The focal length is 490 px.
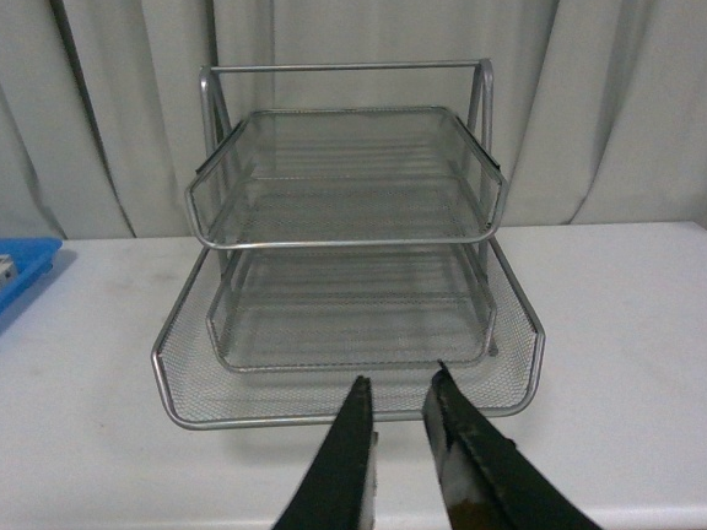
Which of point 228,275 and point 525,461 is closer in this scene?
point 525,461

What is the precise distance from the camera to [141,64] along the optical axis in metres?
0.59

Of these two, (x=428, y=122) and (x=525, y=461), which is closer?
(x=525, y=461)

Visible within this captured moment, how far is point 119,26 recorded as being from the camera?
0.57 meters

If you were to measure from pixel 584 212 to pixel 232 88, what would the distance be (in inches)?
20.66

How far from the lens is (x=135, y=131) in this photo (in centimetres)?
63.3

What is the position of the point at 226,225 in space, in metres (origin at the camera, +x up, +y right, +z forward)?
(0.040, -0.129, 0.491)

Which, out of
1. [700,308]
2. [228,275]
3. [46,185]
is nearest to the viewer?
[228,275]

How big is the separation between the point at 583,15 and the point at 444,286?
35.9 cm

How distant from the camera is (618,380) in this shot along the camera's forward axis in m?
0.47

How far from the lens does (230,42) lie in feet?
1.92

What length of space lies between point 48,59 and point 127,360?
0.38m

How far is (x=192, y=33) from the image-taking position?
22.49 inches

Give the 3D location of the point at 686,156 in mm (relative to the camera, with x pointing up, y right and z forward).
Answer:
(148, 455, 679)

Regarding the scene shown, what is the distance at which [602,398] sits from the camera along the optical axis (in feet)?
1.48

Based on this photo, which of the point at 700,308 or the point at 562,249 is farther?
the point at 562,249

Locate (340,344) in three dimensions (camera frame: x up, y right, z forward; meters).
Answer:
(-0.084, -0.014, 0.518)

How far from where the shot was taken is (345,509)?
0.06 meters

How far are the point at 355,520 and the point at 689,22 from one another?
0.72 m

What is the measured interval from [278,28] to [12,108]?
13.79 inches

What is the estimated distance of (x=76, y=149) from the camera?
0.64 m

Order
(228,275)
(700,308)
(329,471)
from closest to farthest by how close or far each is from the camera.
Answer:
(329,471) < (228,275) < (700,308)

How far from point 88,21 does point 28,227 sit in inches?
12.59
